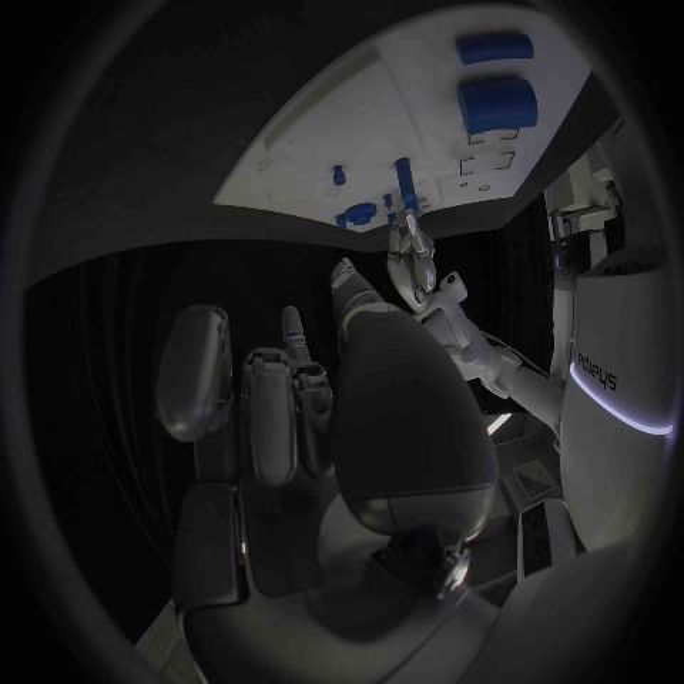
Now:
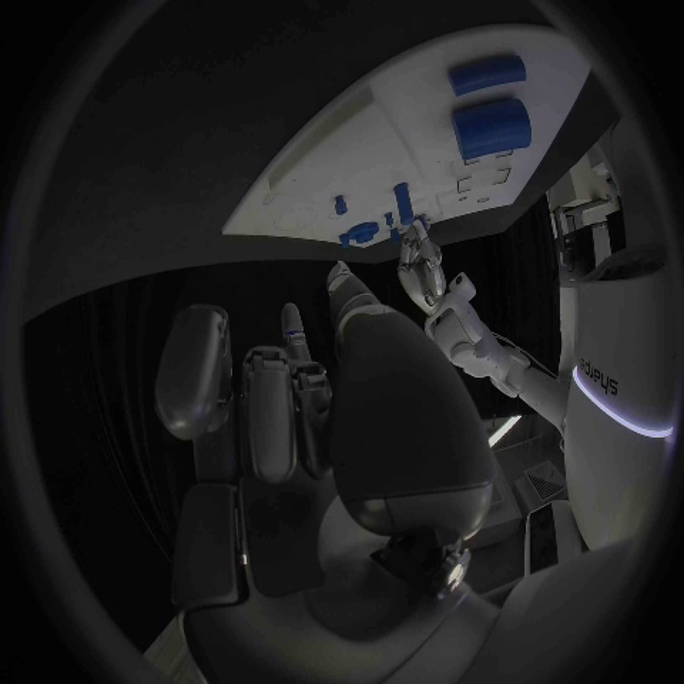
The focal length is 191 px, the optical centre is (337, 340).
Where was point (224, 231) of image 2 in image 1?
[216, 200]
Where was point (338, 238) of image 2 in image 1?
[334, 219]
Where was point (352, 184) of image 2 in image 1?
[352, 154]
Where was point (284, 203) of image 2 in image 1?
[280, 171]
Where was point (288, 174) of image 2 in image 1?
[286, 134]
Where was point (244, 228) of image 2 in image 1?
[236, 199]
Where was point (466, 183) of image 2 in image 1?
[470, 164]
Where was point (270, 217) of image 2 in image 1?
[264, 187]
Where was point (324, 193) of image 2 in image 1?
[322, 161]
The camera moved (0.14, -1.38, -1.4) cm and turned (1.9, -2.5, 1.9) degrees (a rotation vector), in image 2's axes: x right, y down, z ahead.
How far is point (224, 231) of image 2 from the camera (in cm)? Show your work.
In image 1: (216, 200)
Lens distortion: too large to triangulate
Depth ≈ 20.9 cm
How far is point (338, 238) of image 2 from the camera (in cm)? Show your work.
In image 1: (334, 219)
Lens distortion: too large to triangulate
Depth ≈ 38.4 cm
